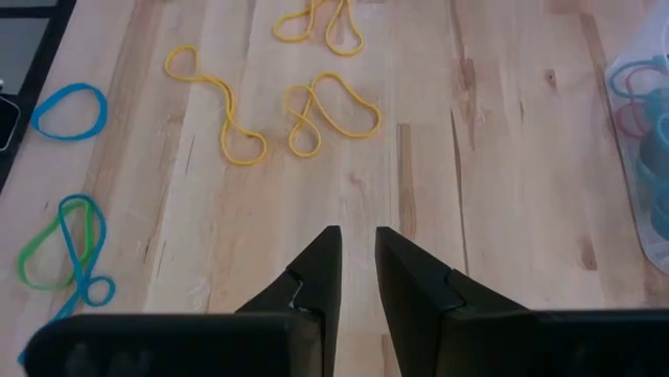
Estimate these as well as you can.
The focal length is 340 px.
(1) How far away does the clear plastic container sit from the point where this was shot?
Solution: 263 millimetres.
